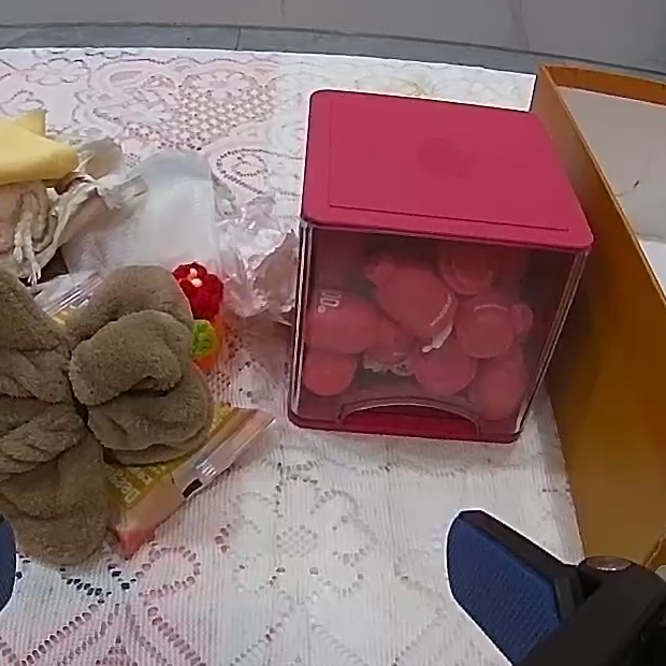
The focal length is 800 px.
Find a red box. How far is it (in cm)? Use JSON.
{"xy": [437, 261], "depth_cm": 32.3}
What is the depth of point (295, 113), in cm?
62.0
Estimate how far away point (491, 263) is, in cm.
31.8
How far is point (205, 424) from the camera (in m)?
0.32
